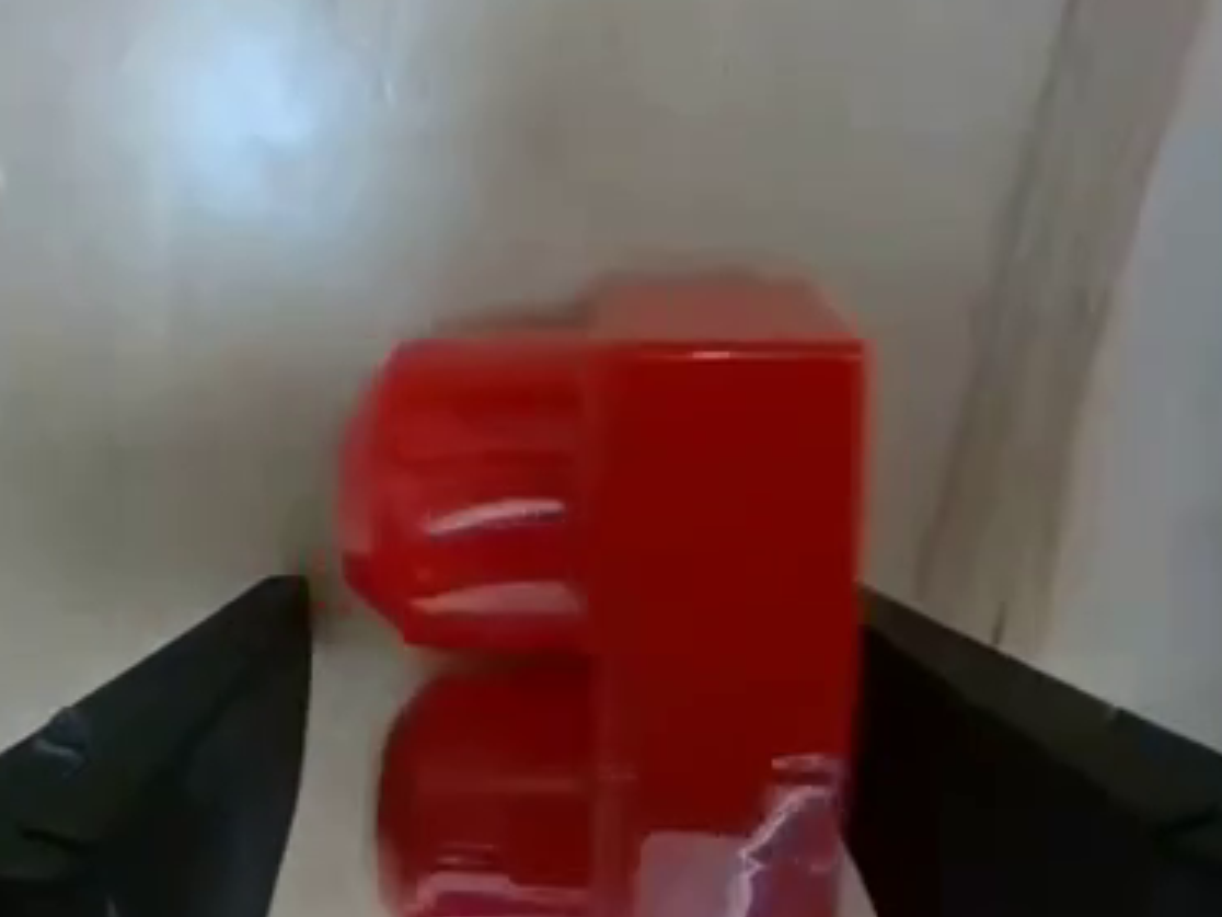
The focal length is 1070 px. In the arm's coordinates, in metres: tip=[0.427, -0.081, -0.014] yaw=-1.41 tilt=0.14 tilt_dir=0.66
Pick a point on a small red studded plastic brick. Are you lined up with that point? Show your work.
Small red studded plastic brick: at (632, 606)
Spot straight below the gripper: (582, 629)
Offset right in the picture ~ 0.002 m
Offset up in the picture ~ 0.015 m
Picture right, in the arm's axes = (cos(yaw), sin(yaw)) = (cos(-1.41), sin(-1.41)) = (0.160, -0.987)
Picture up, in the arm's axes = (-sin(yaw), cos(yaw)) = (0.987, 0.160)
Move = offset right * picture right + offset up * picture up = 0.002 * (0.160, -0.987) + 0.015 * (0.987, 0.160) = (0.015, 0.000) m
Goal = tip + move = (0.427, -0.081) + (0.015, 0.000) = (0.442, -0.081) m
Length of the move = sqrt(0.015**2 + 0.000**2) = 0.015 m
Lined up (within 0.02 m)? 0.015 < 0.02, so yes
